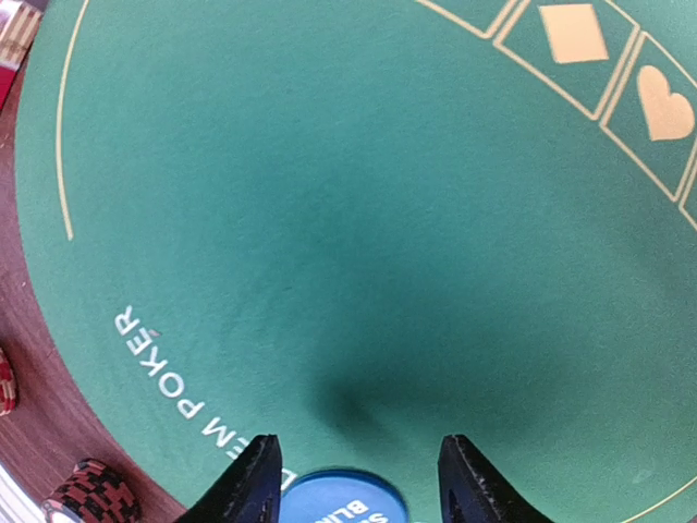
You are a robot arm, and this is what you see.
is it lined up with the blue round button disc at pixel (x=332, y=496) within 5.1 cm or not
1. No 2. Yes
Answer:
2
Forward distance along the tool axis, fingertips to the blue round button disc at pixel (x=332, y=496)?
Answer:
0.008 m
